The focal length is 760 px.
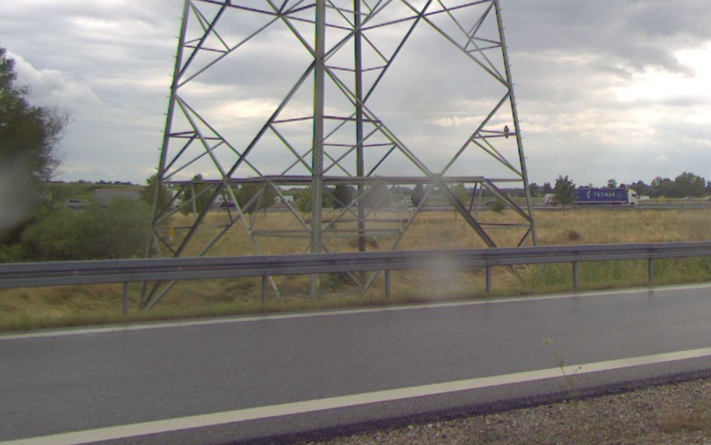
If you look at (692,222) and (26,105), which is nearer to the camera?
(26,105)

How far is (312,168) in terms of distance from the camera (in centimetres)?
2104

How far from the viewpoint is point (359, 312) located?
12.3 m

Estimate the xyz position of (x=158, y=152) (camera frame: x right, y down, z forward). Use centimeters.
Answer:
(-684, -241, 2810)

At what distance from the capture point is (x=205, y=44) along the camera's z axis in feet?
93.9

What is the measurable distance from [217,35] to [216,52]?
62 cm

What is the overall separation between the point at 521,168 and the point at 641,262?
898 centimetres

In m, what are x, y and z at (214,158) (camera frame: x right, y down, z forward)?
(-4.41, -1.96, 25.03)

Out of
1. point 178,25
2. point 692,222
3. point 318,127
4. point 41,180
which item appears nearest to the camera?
point 318,127

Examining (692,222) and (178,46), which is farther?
(692,222)

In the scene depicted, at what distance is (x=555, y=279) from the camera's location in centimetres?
1465

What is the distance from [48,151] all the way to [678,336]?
4570cm

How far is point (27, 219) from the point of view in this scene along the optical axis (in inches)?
1701

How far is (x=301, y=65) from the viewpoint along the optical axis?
70.8ft

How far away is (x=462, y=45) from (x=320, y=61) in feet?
28.7

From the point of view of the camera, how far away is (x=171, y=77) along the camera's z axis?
2786cm

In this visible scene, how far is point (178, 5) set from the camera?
91.0ft

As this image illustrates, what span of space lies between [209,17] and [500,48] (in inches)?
397

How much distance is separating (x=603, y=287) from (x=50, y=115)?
43.3m

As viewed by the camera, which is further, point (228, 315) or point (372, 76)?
point (372, 76)

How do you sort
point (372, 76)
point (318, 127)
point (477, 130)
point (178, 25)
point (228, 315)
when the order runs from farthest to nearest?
point (372, 76), point (178, 25), point (477, 130), point (318, 127), point (228, 315)

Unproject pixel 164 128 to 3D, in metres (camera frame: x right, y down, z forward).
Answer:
(-6.59, -3.18, 27.81)

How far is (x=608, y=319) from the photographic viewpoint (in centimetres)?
927
